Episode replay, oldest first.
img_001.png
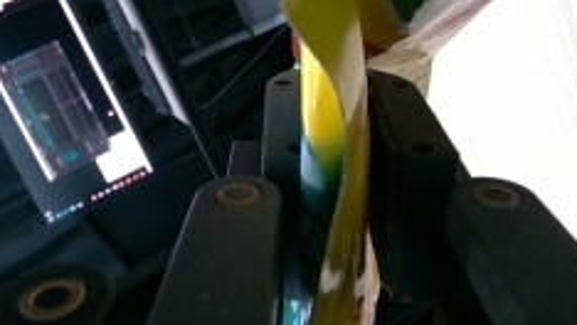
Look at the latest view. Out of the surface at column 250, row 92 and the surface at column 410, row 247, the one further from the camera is the surface at column 250, row 92.
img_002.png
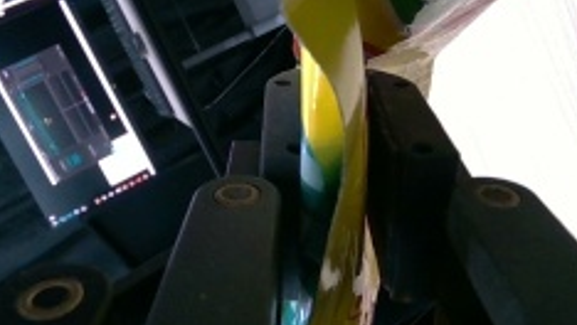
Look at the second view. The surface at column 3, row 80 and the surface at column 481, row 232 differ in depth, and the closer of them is the surface at column 481, row 232.
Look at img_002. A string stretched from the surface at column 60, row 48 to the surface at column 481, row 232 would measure 174 cm.
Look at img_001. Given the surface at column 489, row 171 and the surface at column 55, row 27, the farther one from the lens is the surface at column 55, row 27.
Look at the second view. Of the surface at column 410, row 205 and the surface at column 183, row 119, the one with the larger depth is the surface at column 183, row 119.
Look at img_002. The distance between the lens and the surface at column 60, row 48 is 161 cm.
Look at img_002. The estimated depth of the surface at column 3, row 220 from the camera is 208 cm.
